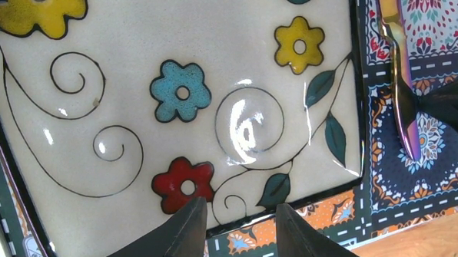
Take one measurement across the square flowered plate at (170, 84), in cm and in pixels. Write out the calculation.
Physical size ≈ 20.8 cm
Edge pixels: (1, 123), (360, 99)
Apparent size = √((360 - 1)² + (123 - 99)²) = 360 px
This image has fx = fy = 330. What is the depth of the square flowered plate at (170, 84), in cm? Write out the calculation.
Depth = focal length · physical size / apparent size = 330 · 20.8 / 360 = 19.1 cm
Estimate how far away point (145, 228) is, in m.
0.198
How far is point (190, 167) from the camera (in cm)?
20.3
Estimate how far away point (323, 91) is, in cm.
21.7
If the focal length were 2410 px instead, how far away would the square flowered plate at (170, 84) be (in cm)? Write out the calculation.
Depth = focal length · physical size / apparent size = 2410 · 20.8 / 360 = 139.2 cm
